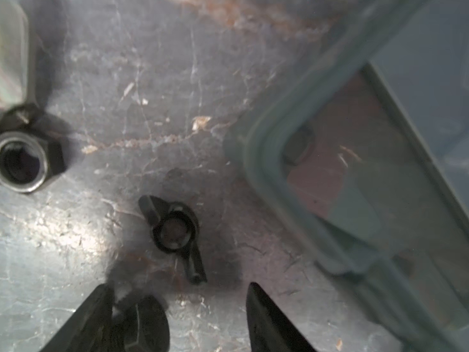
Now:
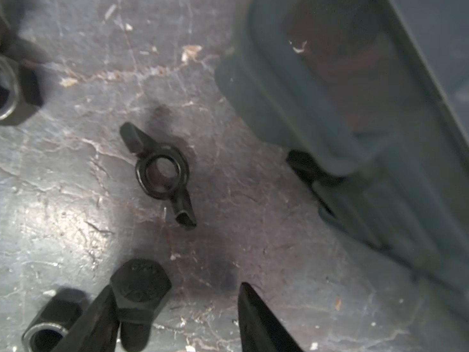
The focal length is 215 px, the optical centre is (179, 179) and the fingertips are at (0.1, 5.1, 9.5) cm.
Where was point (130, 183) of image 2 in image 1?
[144, 237]
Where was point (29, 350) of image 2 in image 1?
out of view
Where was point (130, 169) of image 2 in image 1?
[144, 225]
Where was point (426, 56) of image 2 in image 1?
[416, 128]
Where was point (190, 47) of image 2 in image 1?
[200, 118]
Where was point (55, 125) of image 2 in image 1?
[76, 187]
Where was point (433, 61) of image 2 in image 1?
[423, 132]
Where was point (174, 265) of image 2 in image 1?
[184, 310]
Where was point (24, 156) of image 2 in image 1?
[47, 215]
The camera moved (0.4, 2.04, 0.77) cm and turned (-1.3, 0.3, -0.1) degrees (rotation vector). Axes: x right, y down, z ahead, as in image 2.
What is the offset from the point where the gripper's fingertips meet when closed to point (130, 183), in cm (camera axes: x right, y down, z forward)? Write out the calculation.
In image 1: (144, 237)
Lens distortion: small, but non-square pixels can throw off triangulation
Estimated depth ~ 8.9 cm
Right of the camera = (x - centre x) * depth / focal length = (130 - 179) * 8.9 / 215 = -2.0 cm
Down from the camera = (y - centre y) * depth / focal length = (183 - 179) * 8.9 / 215 = 0.2 cm
From the fingertips = (right, down, depth) - fingertips = (-2.0, 0.2, 8.9) - (0.1, 5.1, 9.5) = (-2.1, -4.9, -0.6) cm
Would the fingertips close on that exact spot? no
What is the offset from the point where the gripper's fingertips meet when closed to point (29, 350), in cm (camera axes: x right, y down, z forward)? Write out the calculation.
In image 1: out of view, so can't triangulate
Estimated depth ~ 8.8 cm
Right of the camera ~ -6.2 cm
Down from the camera ~ 6.6 cm
From the fingertips = (right, down, depth) - fingertips = (-6.2, 6.6, 8.8) - (0.1, 5.1, 9.5) = (-6.3, 1.5, -0.7) cm
Would the fingertips close on that exact spot? no
